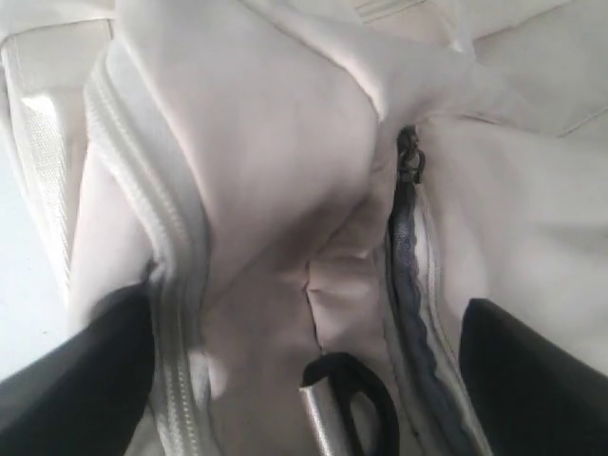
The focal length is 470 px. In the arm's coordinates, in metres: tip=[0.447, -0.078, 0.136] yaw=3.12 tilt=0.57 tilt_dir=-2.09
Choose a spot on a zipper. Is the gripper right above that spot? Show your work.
Zipper: pixel (123, 156)
Spot straight below the gripper: (282, 321)
Offset right in the image ≈ -0.046 m
Offset up in the image ≈ 0.041 m
Image right, in the arm's axes = (cos(yaw), sin(yaw)) = (cos(3.12), sin(3.12)) = (-1.000, 0.022)
Image up, in the arm's axes = (-sin(yaw), cos(yaw)) = (-0.022, -1.000)
Move = offset right × image right + offset up × image up = -0.046 × (-1.000, 0.022) + 0.041 × (-0.022, -1.000) = (0.045, -0.042) m
Target = tip + move = (0.447, -0.078) + (0.045, -0.042) = (0.492, -0.120) m
Distance to move = √(0.045² + (-0.042)²) = 0.062 m
Lined up (within 0.02 m)? 0.062 ≥ 0.02, so no
